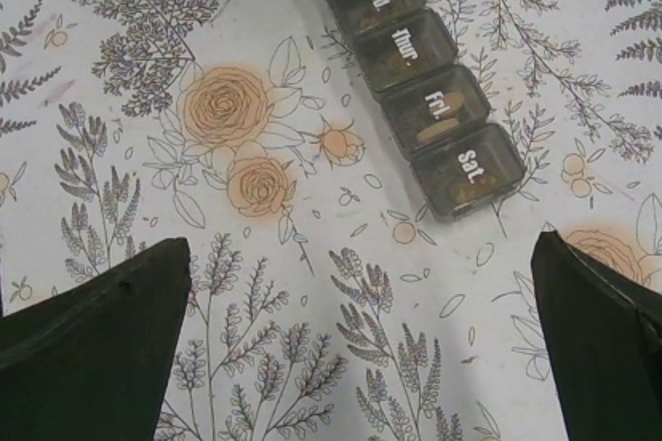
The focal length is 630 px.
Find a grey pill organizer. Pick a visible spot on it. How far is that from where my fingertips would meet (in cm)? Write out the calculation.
Where the fingertips would meet: at (360, 254), depth ≈ 14.9 cm
Grey pill organizer: at (464, 158), depth ≈ 24.3 cm
Ahead = object depth - fingertip depth = 24.3 - 14.9 = 9.4 cm
Right of the fingertips ≈ 3.9 cm
Down from the fingertips ≈ -2.5 cm
Distance = sqrt(ahead^2 + right^2 + down^2) = sqrt(9.4^2 + 3.9^2 + (-2.5)^2) = 10.5 cm
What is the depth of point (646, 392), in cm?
9.1
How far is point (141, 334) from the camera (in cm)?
11.9
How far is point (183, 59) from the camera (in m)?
0.289
